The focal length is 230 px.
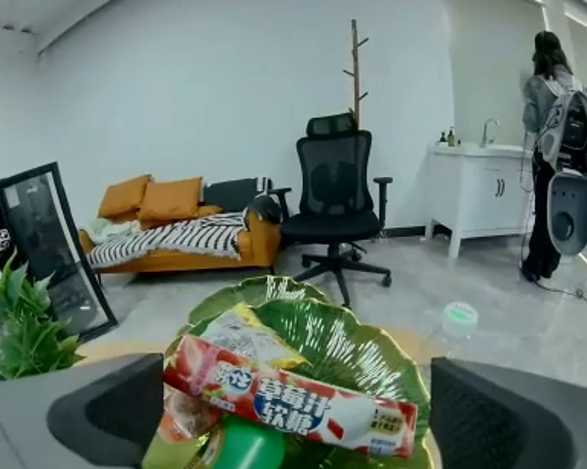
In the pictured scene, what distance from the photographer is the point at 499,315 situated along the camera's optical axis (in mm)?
938

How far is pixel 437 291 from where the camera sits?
4.008 feet

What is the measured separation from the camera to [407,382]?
10.7 cm

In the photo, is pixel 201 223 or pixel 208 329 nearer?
pixel 208 329

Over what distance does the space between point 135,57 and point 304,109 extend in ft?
5.470

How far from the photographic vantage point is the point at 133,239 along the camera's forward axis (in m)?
1.641

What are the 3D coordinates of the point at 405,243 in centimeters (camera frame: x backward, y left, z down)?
(-185.6, -95.8, 7.1)

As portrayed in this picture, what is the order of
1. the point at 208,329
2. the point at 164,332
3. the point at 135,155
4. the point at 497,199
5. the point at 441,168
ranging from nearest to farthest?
the point at 208,329 → the point at 164,332 → the point at 497,199 → the point at 441,168 → the point at 135,155

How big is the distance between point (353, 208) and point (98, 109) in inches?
102.11

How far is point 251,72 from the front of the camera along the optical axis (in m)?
1.632

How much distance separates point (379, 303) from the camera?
1213 mm

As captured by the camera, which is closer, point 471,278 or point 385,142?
point 471,278

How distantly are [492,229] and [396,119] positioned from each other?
3.709 ft

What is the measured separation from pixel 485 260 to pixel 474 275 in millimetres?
276

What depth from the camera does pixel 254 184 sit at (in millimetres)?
1900

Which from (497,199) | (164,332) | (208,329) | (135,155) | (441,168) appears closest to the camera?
(208,329)

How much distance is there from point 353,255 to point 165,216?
1.534 meters

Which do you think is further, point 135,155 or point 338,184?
point 135,155

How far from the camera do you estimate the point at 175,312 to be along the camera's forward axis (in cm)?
134.1

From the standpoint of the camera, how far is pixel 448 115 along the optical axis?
1600 mm

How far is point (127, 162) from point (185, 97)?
86.6cm

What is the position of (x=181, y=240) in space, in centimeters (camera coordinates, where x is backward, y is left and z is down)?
(-147.8, 76.5, 3.6)

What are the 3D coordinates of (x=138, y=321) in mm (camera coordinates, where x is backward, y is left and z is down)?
(-1268, 1009, 556)
